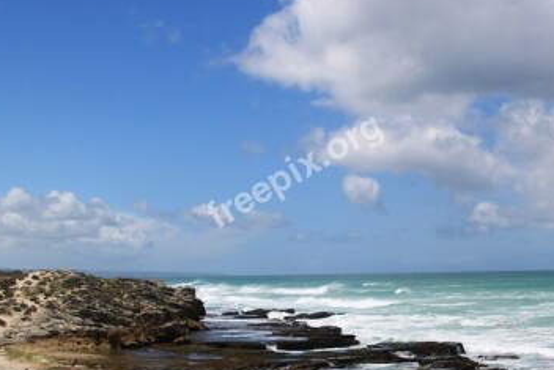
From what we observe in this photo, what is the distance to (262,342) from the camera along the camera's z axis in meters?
38.2

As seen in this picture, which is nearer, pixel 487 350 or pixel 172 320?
pixel 487 350

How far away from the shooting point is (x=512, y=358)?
103 ft

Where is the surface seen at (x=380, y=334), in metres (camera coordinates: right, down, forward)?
(5.60, 8.13, 43.65)

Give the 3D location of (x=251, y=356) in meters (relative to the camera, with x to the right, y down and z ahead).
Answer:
(-1.02, 6.97, 32.95)

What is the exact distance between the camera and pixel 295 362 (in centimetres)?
3045

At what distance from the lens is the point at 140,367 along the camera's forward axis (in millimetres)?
30125

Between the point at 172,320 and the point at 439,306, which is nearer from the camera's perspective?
the point at 172,320

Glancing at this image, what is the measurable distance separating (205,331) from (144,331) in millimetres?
8939

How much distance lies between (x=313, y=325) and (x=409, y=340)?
12.8 meters

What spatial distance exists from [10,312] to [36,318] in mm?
4369

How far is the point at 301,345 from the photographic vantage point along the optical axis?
36515 mm

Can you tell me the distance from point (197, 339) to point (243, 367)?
11.0 metres

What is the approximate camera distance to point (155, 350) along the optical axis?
35315mm

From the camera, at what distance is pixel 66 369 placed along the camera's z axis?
1159 inches

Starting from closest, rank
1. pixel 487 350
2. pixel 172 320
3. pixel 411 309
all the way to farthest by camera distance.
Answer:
pixel 487 350, pixel 172 320, pixel 411 309

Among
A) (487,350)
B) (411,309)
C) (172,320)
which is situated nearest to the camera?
(487,350)

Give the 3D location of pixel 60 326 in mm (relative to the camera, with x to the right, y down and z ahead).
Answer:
(-9255, 6141, 35683)

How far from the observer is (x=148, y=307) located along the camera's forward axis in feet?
142

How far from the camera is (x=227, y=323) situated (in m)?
52.6

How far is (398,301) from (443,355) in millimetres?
45539

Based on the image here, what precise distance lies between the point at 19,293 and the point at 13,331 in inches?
419
